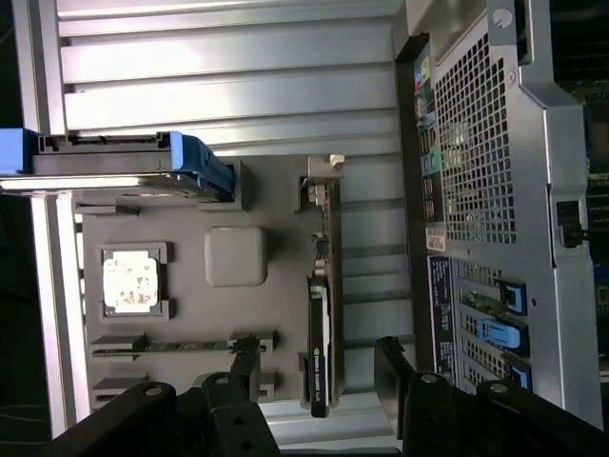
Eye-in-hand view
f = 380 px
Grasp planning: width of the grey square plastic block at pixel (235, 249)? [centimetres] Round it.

about 3 centimetres

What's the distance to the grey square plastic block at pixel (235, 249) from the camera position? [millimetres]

about 178 millimetres

